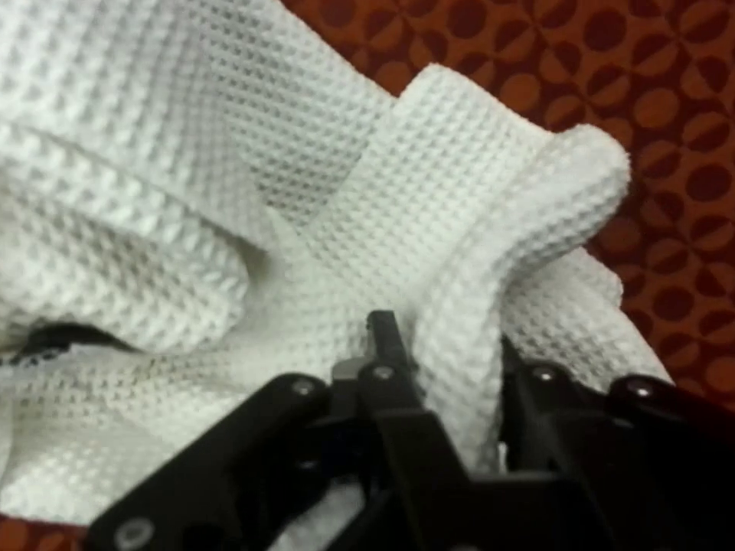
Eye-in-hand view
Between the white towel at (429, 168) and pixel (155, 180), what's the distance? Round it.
4 inches

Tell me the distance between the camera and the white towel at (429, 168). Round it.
7 inches

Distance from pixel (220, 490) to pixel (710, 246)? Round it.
7 inches

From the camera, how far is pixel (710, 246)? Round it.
8 inches

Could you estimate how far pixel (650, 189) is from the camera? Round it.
8 inches

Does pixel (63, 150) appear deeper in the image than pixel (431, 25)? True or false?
false

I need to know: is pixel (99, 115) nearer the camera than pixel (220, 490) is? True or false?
false

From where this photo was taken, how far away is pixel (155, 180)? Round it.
5 inches

